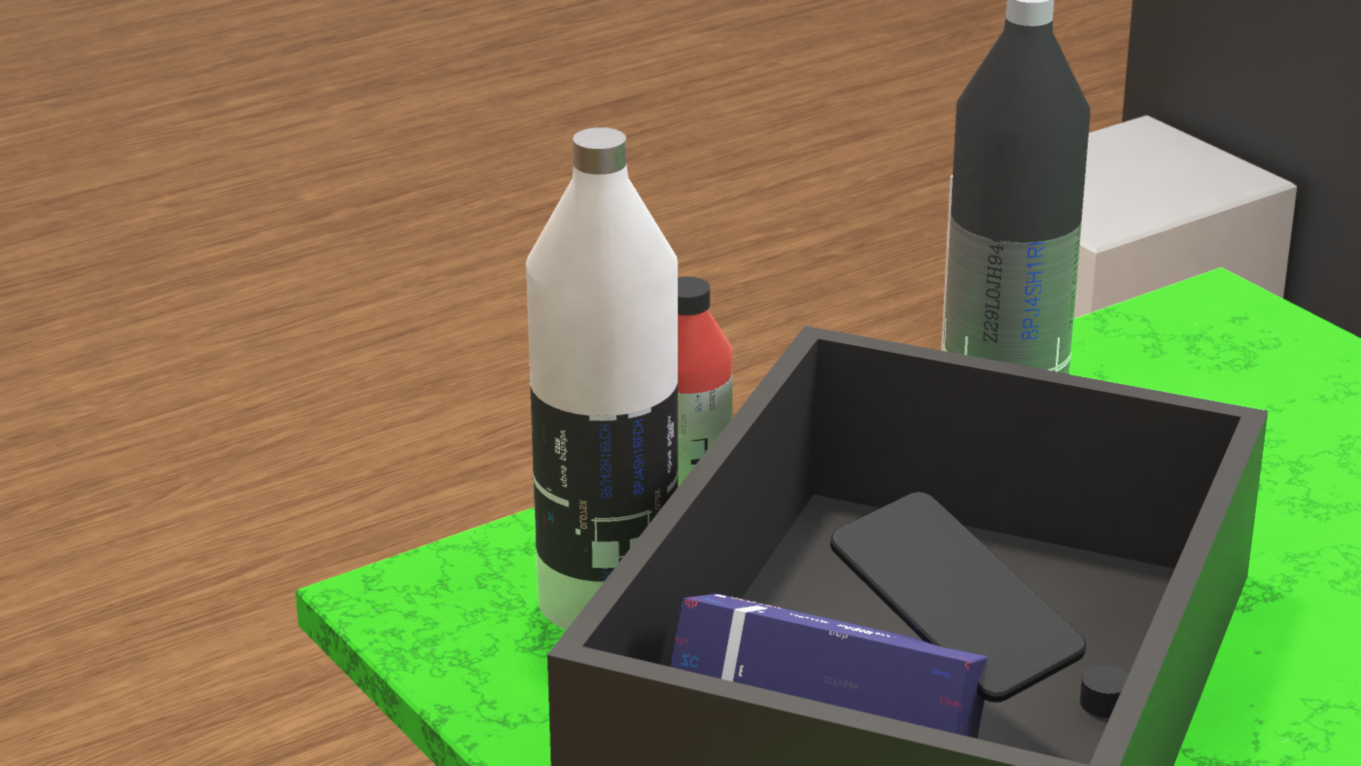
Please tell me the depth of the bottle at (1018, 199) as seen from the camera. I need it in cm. 169
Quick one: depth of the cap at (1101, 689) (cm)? 150
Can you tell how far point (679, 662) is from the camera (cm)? 143
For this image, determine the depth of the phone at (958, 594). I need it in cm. 145
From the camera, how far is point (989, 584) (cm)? 146
